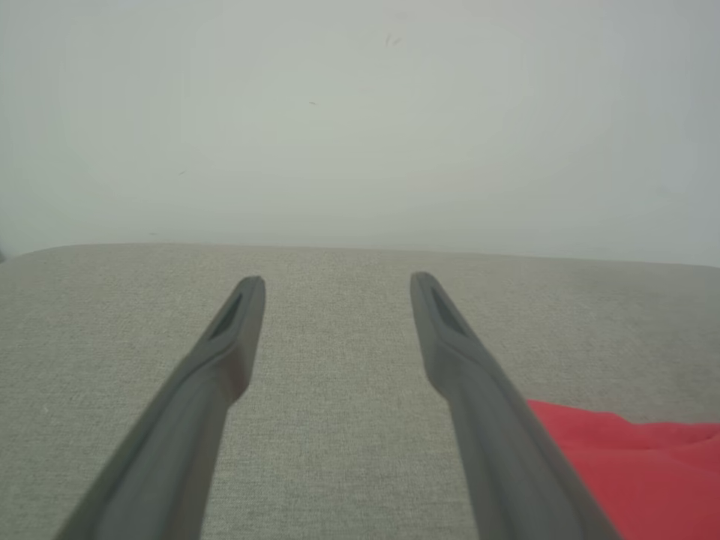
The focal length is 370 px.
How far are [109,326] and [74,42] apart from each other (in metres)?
0.445

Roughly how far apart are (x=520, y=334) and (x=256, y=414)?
243 mm

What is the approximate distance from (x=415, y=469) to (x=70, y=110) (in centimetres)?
66.5

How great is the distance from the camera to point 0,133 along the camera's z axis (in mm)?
536

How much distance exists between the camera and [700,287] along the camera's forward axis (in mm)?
481

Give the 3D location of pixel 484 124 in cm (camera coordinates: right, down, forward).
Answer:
(20.1, -23.7, 59.2)

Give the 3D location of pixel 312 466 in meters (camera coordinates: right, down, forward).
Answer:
(-0.029, 0.120, 0.228)

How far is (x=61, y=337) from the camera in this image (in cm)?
30.3

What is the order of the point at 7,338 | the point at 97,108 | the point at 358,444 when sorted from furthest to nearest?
the point at 97,108, the point at 7,338, the point at 358,444

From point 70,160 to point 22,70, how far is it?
0.445ft

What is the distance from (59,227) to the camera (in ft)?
2.048

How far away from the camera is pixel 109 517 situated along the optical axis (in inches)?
1.95

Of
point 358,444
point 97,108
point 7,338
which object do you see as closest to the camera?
point 358,444

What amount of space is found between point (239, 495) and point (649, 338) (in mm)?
391

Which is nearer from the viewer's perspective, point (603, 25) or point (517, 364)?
point (517, 364)

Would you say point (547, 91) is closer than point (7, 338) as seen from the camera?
No

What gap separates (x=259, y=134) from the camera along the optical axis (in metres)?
0.572

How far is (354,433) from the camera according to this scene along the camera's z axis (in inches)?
9.81

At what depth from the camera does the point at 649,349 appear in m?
0.349

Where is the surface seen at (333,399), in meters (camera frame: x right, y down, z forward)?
(-0.019, 0.093, 0.270)

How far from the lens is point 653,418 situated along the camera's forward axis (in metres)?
0.278

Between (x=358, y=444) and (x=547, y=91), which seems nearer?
(x=358, y=444)

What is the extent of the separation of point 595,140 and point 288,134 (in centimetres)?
51.9
